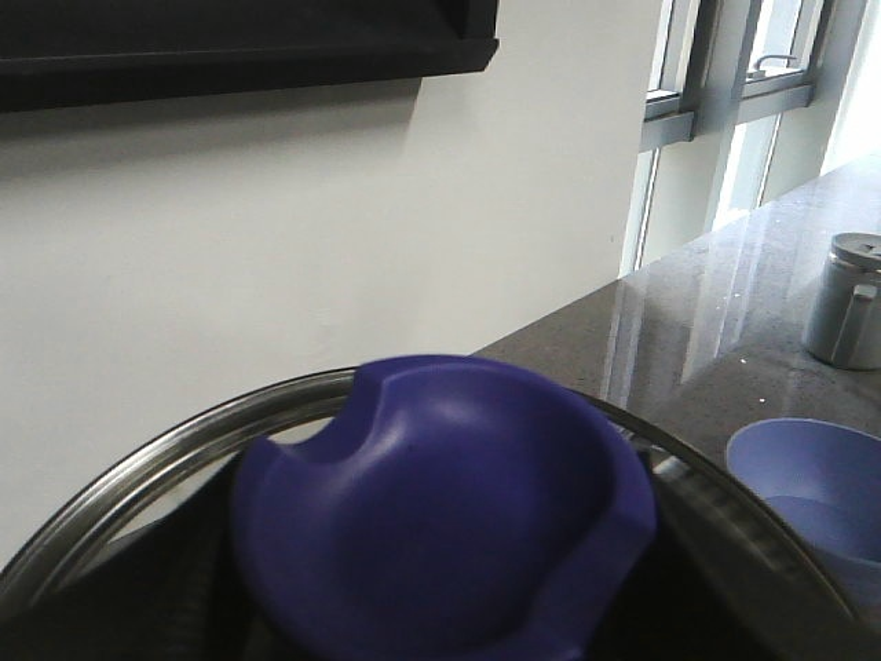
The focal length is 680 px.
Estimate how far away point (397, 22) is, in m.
0.45
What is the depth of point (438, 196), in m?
0.61
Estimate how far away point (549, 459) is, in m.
0.10
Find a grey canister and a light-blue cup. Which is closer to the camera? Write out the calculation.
Grey canister: pixel (843, 331), depth ≈ 70.8 cm
Light-blue cup: pixel (815, 471), depth ≈ 51.8 cm
Compare the depths: 51.8 < 70.8
Closer: light-blue cup
